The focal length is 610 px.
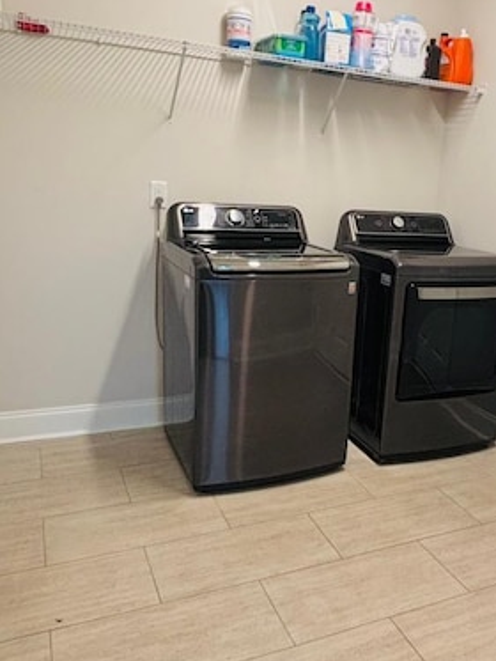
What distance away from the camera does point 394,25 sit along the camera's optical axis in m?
2.72

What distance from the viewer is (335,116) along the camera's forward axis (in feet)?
9.64

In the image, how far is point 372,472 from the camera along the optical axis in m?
2.60

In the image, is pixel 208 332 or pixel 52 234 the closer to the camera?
pixel 208 332

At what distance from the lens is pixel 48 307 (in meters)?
2.80

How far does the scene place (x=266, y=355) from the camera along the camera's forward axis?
2.29 meters

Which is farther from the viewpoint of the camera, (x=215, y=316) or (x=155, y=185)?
(x=155, y=185)

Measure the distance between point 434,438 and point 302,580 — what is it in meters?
1.08

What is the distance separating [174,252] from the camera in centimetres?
253

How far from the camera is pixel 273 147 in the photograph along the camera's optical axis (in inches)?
114

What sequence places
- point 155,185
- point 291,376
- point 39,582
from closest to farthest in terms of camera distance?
1. point 39,582
2. point 291,376
3. point 155,185

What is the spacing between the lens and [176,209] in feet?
8.81

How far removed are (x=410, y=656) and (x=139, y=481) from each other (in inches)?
50.8

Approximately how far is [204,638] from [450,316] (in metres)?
1.61

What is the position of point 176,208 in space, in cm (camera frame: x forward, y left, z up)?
(269, 28, 53)

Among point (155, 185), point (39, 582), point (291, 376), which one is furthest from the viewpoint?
point (155, 185)

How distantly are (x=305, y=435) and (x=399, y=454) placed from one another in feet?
1.67

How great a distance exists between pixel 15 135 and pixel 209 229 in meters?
0.84

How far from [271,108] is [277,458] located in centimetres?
160

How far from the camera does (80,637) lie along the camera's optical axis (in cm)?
172

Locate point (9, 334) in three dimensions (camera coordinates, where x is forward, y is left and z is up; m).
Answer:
(2.77, 0.98, -0.01)

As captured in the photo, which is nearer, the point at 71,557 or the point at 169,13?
the point at 71,557

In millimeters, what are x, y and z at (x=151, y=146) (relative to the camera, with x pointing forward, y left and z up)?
(2746, 394, 810)
